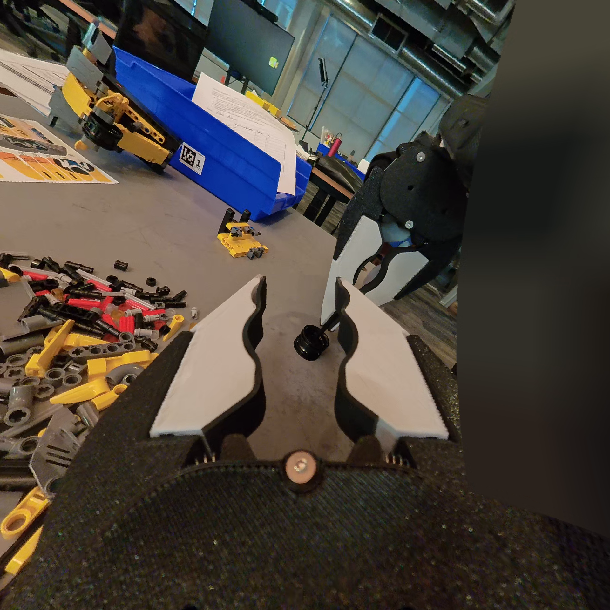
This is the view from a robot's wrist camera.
What's the range from the camera to the spot at x=176, y=69? ~164 cm
If I drew a straight line from the spot at x=238, y=72 to the spot at x=319, y=190, how long would it be? ~459 cm
distance from the spot at x=140, y=600 to the spot at x=110, y=264? ~23 cm
Nearer to camera: the spot at x=140, y=600, or the spot at x=238, y=72? the spot at x=140, y=600
